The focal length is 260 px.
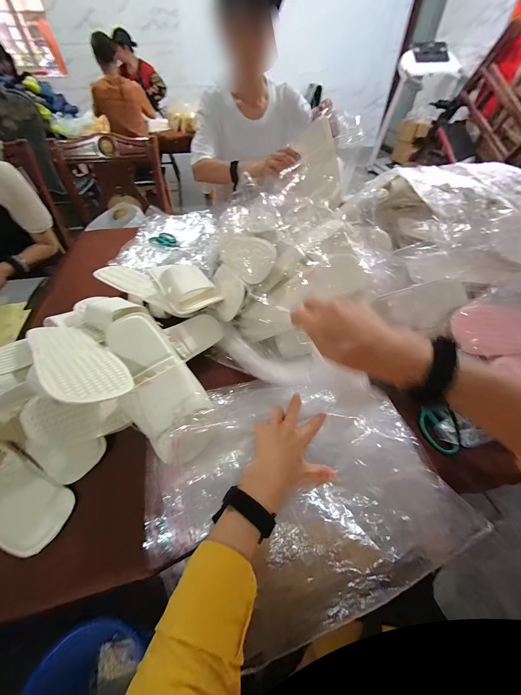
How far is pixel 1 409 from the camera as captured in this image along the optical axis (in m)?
0.437

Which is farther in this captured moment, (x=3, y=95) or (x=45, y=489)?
(x=3, y=95)

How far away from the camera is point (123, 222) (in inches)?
49.22

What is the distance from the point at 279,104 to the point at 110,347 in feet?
3.291

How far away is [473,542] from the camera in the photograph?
1.033 ft

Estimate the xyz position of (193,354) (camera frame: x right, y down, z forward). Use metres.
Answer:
(-0.137, 0.013, 0.542)

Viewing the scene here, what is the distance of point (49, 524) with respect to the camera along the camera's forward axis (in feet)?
1.175

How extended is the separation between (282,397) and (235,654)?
31.4 cm

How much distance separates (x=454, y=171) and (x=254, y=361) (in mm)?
612

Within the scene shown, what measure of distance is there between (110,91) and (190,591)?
9.329ft

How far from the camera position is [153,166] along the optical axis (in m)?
1.240

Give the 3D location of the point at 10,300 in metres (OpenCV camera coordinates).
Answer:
(-0.779, -0.146, 0.823)

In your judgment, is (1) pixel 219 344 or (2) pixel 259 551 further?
(1) pixel 219 344

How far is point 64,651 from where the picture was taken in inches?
25.32

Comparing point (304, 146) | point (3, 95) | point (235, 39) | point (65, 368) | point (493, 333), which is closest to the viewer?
point (65, 368)

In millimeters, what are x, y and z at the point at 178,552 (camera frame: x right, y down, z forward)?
(-108, 271, 350)

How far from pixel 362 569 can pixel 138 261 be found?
0.832 meters

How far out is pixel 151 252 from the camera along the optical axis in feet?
2.602

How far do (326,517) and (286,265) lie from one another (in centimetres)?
46.8

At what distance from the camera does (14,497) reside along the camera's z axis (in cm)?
37.0

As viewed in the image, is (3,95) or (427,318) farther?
(3,95)

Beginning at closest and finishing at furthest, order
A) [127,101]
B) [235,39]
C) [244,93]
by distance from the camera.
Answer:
1. [235,39]
2. [244,93]
3. [127,101]

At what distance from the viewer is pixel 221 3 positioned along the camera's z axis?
29.88 inches
